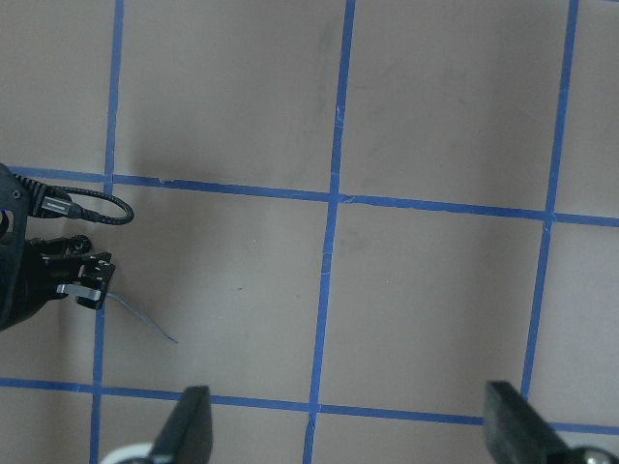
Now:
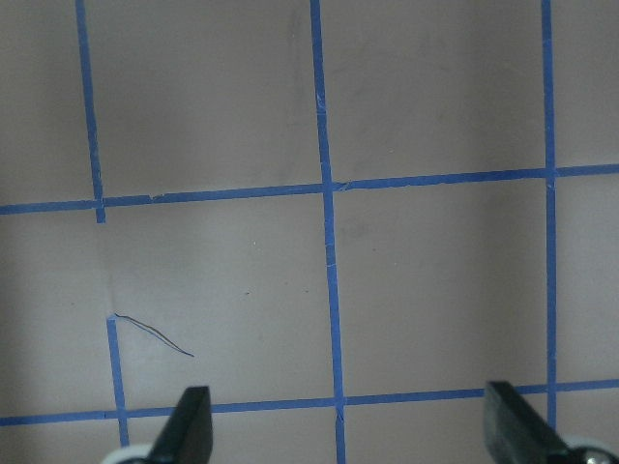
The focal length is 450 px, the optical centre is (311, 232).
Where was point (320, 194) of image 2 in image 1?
[326, 203]
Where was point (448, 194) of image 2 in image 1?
[448, 222]
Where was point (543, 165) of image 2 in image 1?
[542, 208]
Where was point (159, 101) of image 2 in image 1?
[183, 88]
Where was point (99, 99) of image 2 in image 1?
[124, 77]
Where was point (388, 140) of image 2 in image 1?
[398, 162]
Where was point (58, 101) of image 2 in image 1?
[84, 73]
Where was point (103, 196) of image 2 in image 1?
[113, 173]
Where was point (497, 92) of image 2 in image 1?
[509, 132]
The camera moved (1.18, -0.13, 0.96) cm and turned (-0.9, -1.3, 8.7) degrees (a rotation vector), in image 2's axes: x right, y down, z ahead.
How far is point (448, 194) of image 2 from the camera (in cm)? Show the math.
In image 1: (448, 222)
Lens distortion: small
Corrected for the turn = (448, 222) rotated by (0.9, 1.3, -8.7) degrees = (456, 193)
Parallax in x = 456 - 448 = 8 px, too small to triangulate
Estimated depth ~ 48.0 cm
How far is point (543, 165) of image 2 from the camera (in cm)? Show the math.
In image 1: (542, 208)
Lens distortion: small
Corrected for the turn = (542, 208) rotated by (0.9, 1.3, -8.7) degrees = (548, 165)
Parallax in x = 548 - 543 = 5 px, too small to triangulate
Estimated depth ~ 47.6 cm
